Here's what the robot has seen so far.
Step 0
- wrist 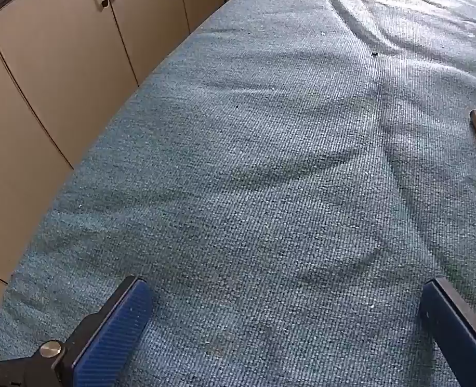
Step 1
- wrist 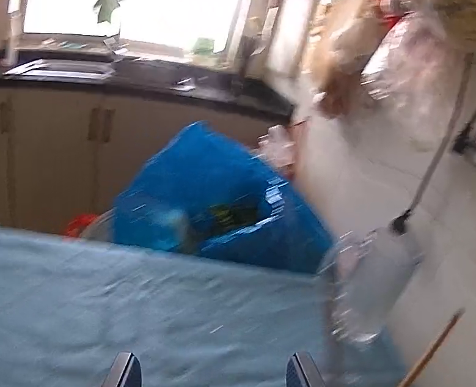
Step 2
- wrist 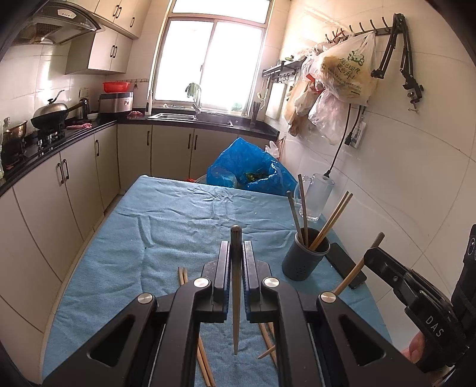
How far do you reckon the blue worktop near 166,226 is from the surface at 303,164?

90.1 cm

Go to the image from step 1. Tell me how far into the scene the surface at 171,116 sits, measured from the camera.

138.4 cm

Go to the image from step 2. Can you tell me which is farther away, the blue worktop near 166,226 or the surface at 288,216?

the surface at 288,216

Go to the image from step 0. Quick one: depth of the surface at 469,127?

14.5 cm

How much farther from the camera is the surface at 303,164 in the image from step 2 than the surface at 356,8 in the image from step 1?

20.0 cm

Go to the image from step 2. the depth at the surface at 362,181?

58.2 cm

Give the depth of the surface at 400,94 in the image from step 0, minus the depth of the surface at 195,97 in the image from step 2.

-140.6 cm

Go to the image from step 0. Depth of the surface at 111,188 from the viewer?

14.6 cm

